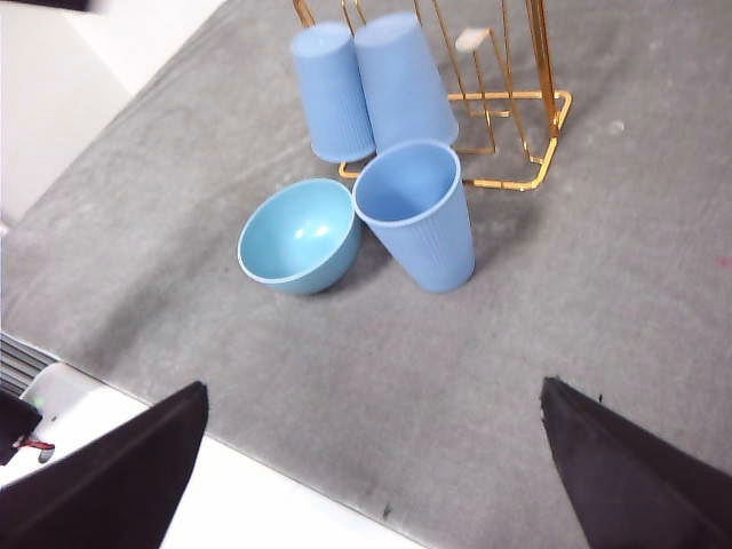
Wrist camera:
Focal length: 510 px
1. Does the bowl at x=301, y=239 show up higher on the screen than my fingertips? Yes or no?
Yes
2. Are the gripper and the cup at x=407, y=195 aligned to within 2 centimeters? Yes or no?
No
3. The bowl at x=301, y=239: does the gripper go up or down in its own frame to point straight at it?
Down
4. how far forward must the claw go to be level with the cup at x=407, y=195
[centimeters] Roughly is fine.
31 centimeters
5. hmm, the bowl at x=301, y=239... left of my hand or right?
Left
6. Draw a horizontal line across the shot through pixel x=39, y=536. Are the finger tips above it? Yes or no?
Yes
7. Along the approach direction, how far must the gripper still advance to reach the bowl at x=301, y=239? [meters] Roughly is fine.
0.39 meters
